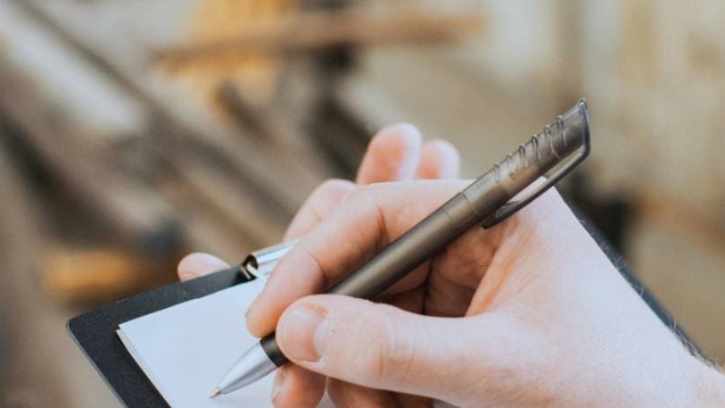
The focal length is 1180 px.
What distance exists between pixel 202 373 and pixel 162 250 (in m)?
1.56

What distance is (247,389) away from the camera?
0.85 meters

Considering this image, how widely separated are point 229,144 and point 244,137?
380 mm

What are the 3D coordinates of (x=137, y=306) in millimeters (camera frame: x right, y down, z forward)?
(-168, 77, 873)

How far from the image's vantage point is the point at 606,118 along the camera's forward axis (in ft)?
15.2

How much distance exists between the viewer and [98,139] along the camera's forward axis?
250cm

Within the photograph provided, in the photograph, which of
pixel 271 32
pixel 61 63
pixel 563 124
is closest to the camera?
pixel 563 124

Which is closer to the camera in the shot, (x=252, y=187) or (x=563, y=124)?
(x=563, y=124)

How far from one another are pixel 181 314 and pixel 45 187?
8.27 ft

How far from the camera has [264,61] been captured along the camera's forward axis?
4.73 metres

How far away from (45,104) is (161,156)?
373mm

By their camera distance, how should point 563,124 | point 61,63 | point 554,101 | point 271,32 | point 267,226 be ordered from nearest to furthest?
point 563,124 < point 267,226 < point 61,63 < point 271,32 < point 554,101

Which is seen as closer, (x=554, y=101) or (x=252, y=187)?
(x=252, y=187)

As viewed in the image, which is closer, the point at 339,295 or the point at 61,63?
the point at 339,295

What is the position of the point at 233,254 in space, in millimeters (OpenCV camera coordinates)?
(-241, 95, 2187)

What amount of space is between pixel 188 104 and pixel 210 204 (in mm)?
553

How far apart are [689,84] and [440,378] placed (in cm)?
360

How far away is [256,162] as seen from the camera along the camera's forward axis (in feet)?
8.12

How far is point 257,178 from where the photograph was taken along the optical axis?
2.40 metres

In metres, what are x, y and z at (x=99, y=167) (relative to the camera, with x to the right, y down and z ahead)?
(-0.56, -0.08, 2.52)

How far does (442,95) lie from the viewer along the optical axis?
203 inches

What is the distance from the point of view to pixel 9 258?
8.90 feet

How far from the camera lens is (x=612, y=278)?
80 centimetres
